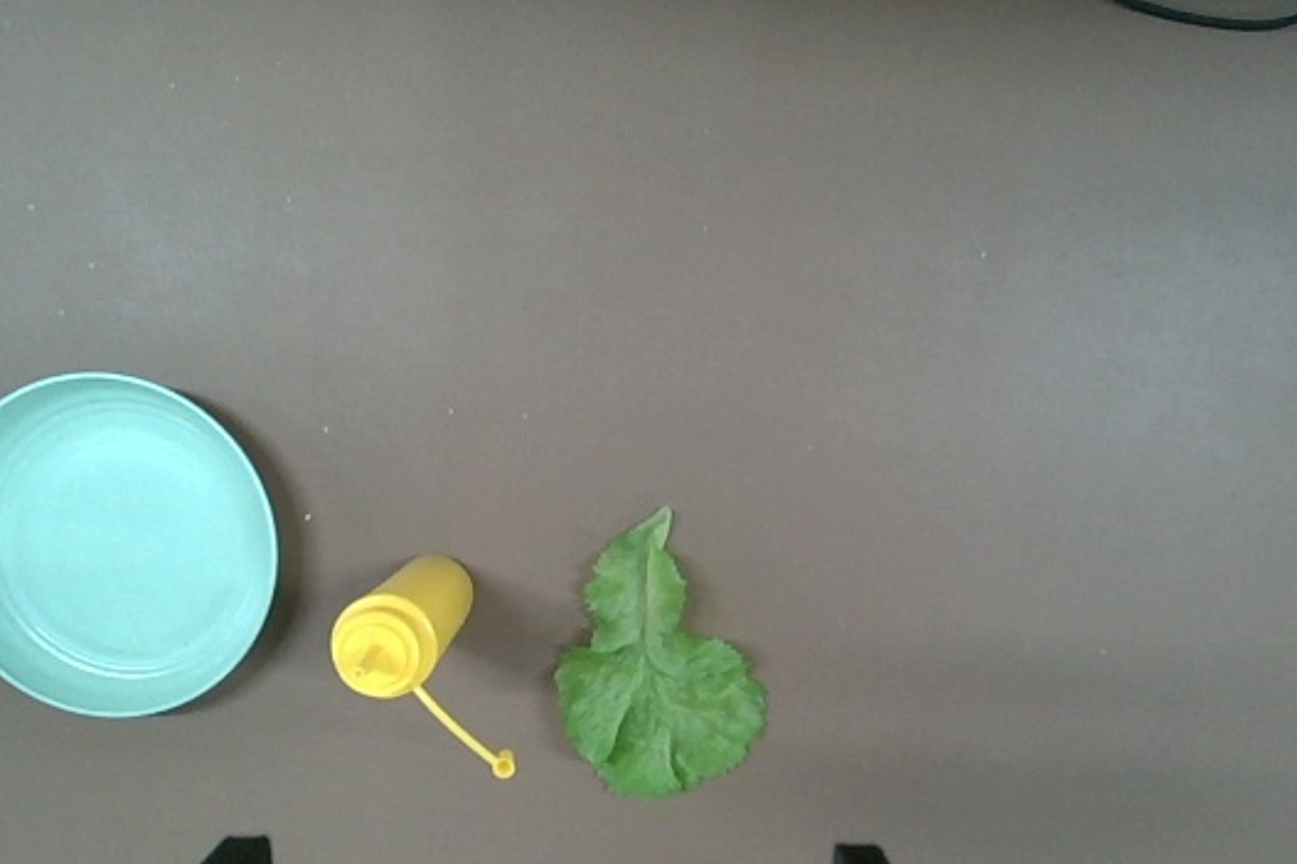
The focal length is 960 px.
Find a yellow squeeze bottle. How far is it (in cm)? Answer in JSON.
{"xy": [397, 631], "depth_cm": 41.6}
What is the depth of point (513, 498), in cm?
55.9
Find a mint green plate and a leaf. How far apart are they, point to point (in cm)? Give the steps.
Mint green plate: pixel (102, 537), depth ~ 55.8 cm
Leaf: pixel (663, 705), depth ~ 56.0 cm
Offset across the image ~ 34.5 cm
Depth offset = 56.0 - 55.8 = 0.2 cm
Distance = sqrt(offset across the image**2 + depth offset**2) = sqrt(34.5**2 + 0.2**2) = 34.5 cm
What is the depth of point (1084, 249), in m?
0.540
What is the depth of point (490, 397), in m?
0.552
